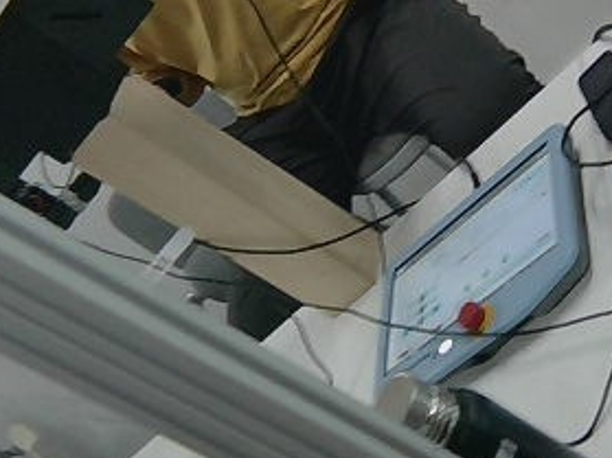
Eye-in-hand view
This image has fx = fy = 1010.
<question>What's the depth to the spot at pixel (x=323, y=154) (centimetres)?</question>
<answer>The spot at pixel (x=323, y=154) lies at roughly 163.7 centimetres from the camera.</answer>
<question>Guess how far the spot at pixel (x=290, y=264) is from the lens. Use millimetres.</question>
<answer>Measured from the camera, the spot at pixel (x=290, y=264) is 1293 millimetres away.</answer>
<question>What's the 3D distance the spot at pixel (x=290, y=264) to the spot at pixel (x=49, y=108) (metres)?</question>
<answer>The spot at pixel (x=290, y=264) and the spot at pixel (x=49, y=108) are 0.341 metres apart.</answer>
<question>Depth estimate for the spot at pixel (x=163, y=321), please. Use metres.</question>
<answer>The distance from the camera to the spot at pixel (x=163, y=321) is 0.486 metres.</answer>
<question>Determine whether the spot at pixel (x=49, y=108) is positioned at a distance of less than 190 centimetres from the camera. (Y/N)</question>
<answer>Y</answer>
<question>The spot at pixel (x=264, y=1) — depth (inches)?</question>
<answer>Measured from the camera, the spot at pixel (x=264, y=1) is 60.4 inches away.</answer>
